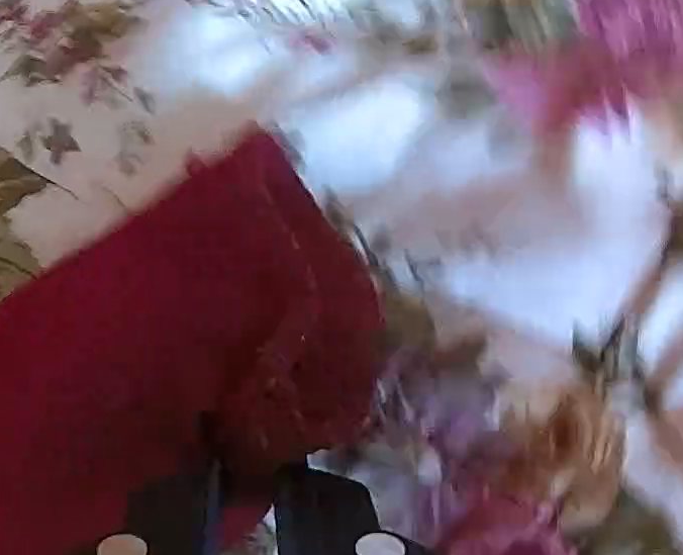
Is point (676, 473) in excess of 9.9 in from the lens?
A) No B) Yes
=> A) No
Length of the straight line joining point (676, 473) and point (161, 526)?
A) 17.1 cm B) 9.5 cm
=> B) 9.5 cm
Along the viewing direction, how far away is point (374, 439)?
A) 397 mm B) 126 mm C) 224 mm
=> B) 126 mm
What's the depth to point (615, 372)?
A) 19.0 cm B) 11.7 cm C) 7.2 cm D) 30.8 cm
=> B) 11.7 cm
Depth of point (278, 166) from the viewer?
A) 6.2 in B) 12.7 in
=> A) 6.2 in
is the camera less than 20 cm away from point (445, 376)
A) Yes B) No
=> A) Yes
